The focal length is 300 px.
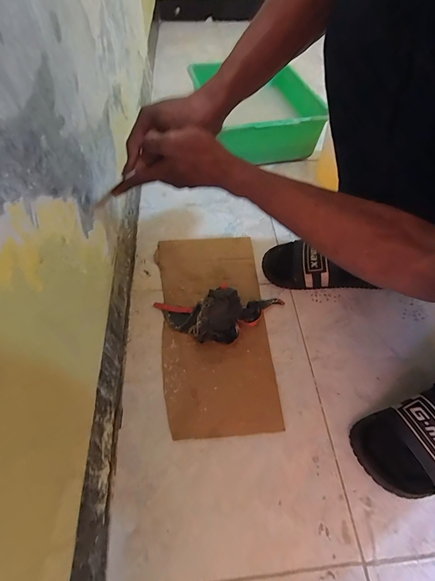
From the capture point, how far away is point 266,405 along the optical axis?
0.447 meters

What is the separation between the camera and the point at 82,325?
332 mm

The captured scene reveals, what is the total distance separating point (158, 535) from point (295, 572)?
16.3 cm

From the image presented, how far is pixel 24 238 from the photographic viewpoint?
227 mm

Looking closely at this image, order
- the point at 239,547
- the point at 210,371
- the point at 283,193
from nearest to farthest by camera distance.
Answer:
the point at 283,193 < the point at 239,547 < the point at 210,371

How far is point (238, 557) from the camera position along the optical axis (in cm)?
36.4

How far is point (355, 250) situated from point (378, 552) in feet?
1.189

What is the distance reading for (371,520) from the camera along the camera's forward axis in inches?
15.08

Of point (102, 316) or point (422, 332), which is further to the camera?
point (422, 332)

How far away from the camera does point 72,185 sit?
0.322 metres

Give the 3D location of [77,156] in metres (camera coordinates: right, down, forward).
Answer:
(-0.161, -0.155, 0.339)

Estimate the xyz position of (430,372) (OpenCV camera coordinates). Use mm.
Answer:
(336, 126, 478)

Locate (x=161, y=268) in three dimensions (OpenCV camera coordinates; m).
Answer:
(-0.108, -0.046, 0.586)

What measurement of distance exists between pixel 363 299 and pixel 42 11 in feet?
1.934

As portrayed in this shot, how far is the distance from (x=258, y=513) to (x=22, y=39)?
0.540 m

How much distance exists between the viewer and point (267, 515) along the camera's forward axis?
386 mm

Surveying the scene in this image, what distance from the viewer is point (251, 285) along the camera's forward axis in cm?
56.3

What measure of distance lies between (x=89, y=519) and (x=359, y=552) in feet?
1.018

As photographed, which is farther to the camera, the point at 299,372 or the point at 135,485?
the point at 299,372

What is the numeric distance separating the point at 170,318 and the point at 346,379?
0.301 meters

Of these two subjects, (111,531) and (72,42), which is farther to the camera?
(111,531)

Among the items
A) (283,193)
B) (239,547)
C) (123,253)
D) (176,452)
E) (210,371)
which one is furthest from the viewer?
(123,253)

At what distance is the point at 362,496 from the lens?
0.395 m
